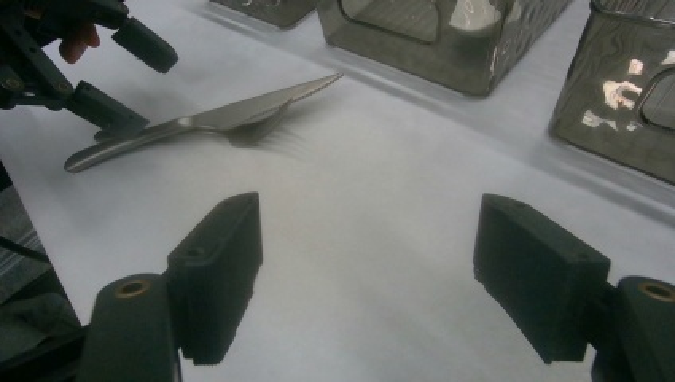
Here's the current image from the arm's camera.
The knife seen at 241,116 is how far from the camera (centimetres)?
24.8 centimetres
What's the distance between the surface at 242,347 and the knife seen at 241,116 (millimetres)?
153 millimetres
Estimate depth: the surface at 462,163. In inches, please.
8.0 inches
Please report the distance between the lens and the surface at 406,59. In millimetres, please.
245 millimetres
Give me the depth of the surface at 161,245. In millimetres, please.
216 millimetres
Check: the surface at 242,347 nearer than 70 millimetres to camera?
No
